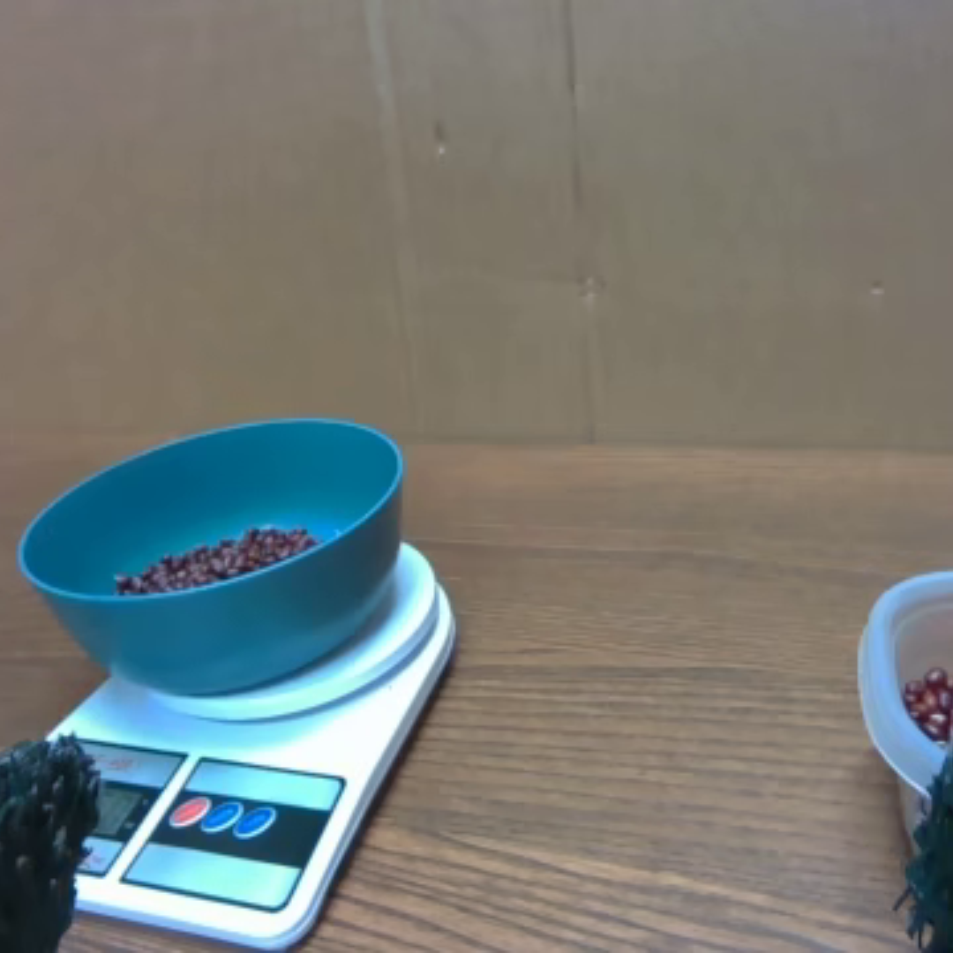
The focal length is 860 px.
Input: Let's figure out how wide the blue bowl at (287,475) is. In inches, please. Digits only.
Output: 5.4
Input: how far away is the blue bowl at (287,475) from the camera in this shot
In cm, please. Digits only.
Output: 46.9
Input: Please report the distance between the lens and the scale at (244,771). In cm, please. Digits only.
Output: 33.8
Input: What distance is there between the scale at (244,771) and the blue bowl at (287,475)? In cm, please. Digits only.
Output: 17.7
